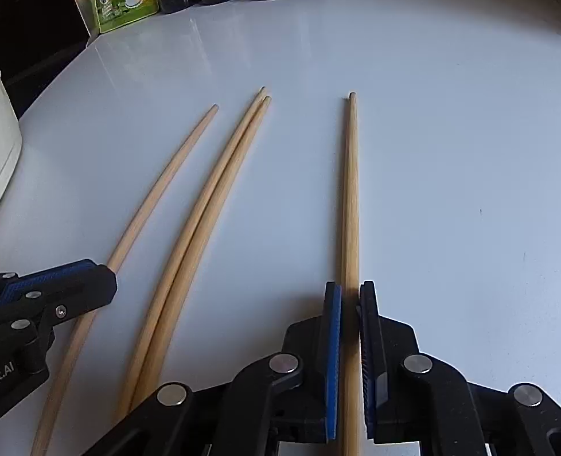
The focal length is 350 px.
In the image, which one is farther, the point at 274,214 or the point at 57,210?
the point at 57,210

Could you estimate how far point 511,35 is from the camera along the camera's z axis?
0.23 metres

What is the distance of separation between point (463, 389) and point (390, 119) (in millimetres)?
160

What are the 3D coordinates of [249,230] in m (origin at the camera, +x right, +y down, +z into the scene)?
(-0.014, 0.001, 0.163)

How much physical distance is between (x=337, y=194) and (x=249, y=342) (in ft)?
0.26

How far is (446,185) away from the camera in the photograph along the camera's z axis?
0.496 feet

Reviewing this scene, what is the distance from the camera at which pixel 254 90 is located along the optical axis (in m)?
0.23

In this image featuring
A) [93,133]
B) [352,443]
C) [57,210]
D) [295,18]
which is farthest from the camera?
[295,18]

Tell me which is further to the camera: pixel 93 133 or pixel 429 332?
pixel 93 133

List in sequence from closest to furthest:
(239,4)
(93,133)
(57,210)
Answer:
(57,210) → (93,133) → (239,4)

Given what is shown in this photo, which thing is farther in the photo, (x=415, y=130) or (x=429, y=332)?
(x=415, y=130)

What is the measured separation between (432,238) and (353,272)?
0.04 metres

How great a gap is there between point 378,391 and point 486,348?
2.53 inches

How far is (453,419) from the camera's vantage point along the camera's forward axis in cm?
5.5

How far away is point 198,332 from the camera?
13.9 cm

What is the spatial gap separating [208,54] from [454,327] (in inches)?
11.69

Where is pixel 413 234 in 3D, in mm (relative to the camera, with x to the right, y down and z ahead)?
(56, 3, 141)

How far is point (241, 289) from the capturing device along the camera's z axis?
14.6cm

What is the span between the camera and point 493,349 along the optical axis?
10.5cm

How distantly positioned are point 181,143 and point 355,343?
163 mm

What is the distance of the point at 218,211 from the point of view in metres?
0.17

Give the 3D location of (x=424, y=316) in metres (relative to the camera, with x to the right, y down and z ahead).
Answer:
(0.052, 0.034, 0.120)

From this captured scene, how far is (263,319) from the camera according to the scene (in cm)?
13.6
